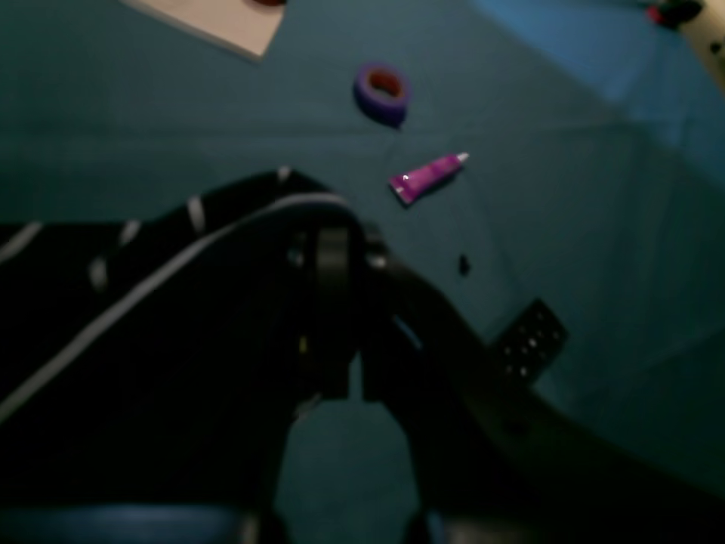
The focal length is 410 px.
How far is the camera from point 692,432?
1.177ft

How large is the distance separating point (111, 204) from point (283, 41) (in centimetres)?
20.9

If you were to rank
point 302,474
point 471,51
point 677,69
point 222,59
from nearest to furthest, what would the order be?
point 302,474 < point 222,59 < point 471,51 < point 677,69

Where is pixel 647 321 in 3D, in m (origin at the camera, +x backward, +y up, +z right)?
(-0.393, -0.046, 0.265)

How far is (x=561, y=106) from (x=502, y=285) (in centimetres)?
27.8

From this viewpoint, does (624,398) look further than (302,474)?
Yes

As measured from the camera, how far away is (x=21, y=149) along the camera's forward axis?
23.0 cm

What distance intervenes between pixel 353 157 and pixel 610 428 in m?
0.29

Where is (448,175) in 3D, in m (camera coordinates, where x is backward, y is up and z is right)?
(-0.356, 0.082, 0.073)

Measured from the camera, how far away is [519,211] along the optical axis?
0.38 m

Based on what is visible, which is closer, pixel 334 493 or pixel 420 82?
pixel 334 493

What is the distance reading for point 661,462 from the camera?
0.33 metres

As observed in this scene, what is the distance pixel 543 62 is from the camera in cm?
51.2

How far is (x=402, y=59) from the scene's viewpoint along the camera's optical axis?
1.331ft

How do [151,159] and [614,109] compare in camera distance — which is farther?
[614,109]

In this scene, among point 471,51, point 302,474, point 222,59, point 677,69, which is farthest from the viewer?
point 677,69

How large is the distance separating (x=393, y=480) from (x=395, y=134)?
26.7cm

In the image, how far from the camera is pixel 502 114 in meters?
0.43

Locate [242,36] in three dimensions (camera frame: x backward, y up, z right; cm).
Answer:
(-33.5, 19.3, -9.8)

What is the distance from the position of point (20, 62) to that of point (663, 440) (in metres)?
0.54

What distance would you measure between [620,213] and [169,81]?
445mm

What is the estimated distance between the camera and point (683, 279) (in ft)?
1.46

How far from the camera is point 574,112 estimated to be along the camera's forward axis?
0.49m
